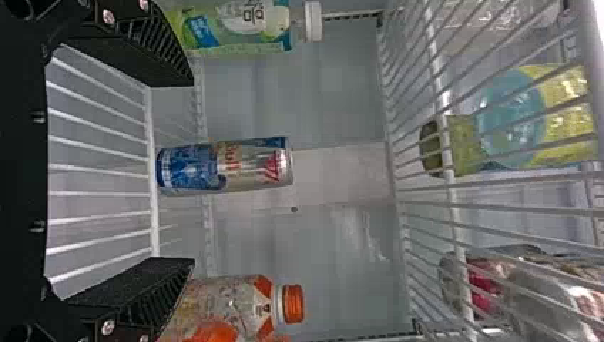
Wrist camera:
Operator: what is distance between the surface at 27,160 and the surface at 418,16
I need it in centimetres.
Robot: roughly 36.3 cm
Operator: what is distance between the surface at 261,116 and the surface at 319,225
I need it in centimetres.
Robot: roughly 19.1 cm
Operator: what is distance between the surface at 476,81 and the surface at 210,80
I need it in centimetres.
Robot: roughly 41.4 cm
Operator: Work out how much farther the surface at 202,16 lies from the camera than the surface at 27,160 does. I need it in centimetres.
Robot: Looks like 23.5 cm.
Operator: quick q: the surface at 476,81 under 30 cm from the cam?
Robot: nope
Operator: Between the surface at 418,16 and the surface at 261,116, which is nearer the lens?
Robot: The surface at 418,16 is closer to the camera.
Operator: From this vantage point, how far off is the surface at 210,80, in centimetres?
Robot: Approximately 48.4 cm.
